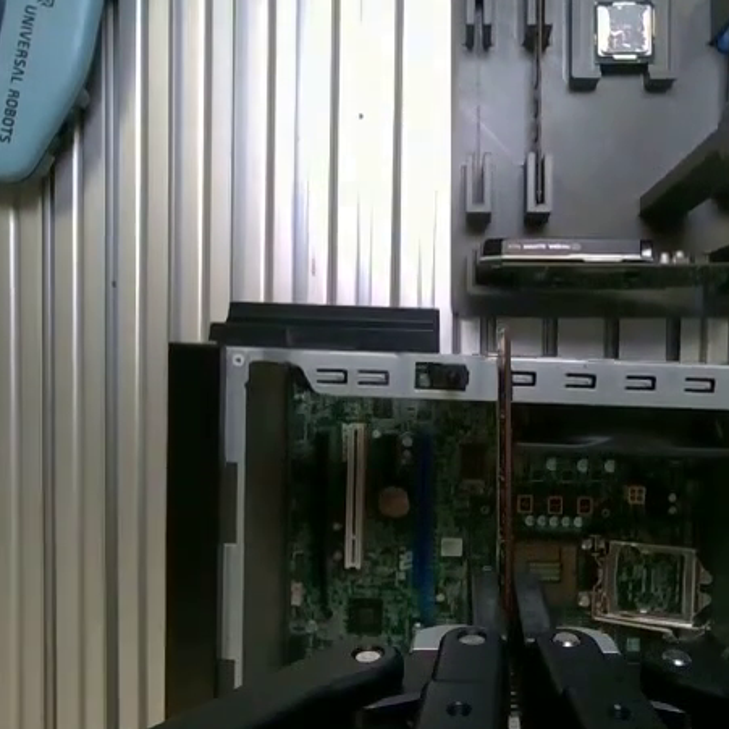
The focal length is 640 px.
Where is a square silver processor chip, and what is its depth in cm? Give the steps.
Pixel: (623, 25)
Endpoints: (597, 31), (653, 31)
Size in the image = 653 − 597 = 56 px
True size ≈ 3.4 cm
Distance = focal length × true size ÷ size in the image = 640 × 3.4 ÷ 56 = 38.9 cm
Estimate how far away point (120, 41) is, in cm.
39.3
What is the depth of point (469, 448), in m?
0.39
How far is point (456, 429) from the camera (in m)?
0.39
